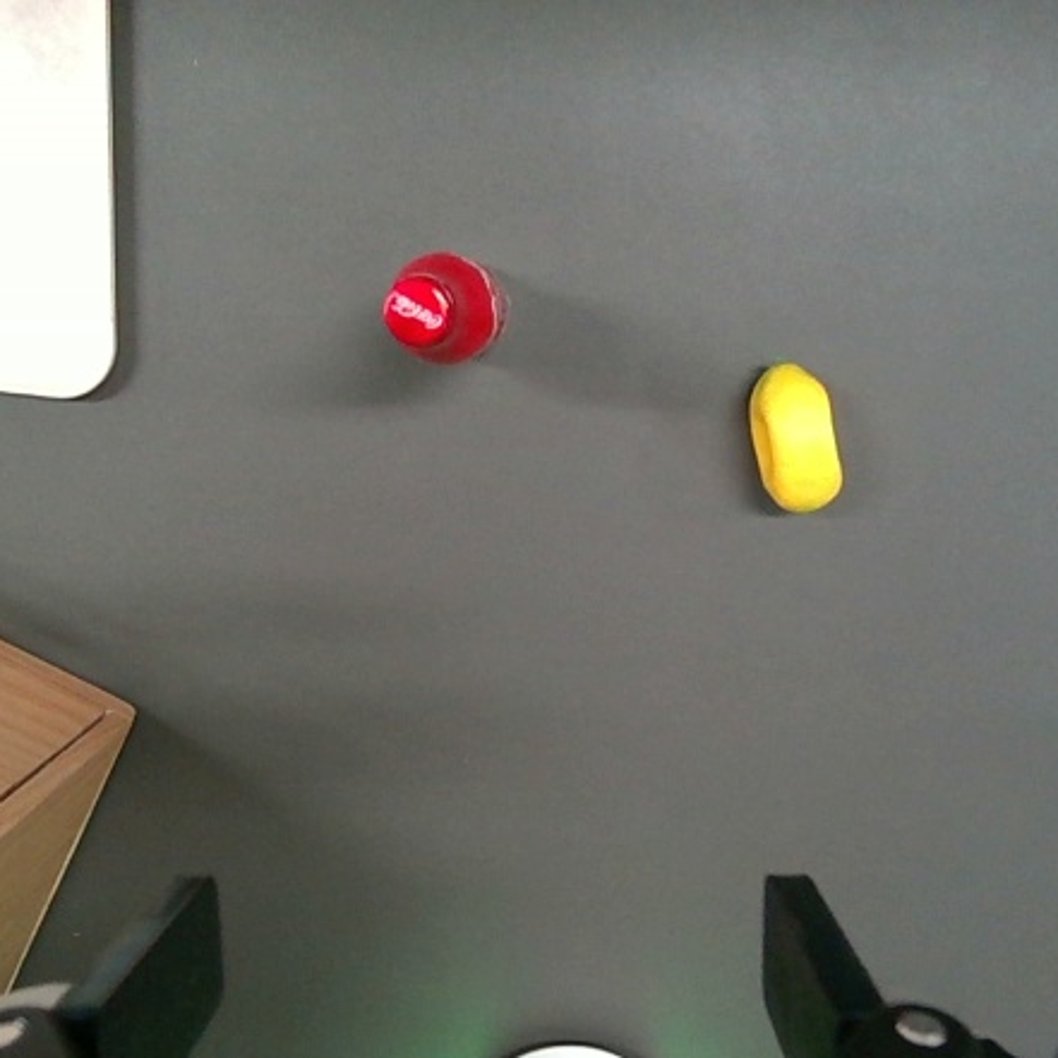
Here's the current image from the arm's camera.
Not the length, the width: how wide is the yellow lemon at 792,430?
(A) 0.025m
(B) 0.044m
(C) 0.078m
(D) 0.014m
(B) 0.044m
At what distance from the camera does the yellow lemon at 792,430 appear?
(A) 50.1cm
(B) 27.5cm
(A) 50.1cm
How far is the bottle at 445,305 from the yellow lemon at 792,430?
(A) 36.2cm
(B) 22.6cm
(B) 22.6cm
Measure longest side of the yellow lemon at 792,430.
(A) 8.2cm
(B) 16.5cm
(A) 8.2cm
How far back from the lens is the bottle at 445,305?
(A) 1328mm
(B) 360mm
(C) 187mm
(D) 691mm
(B) 360mm
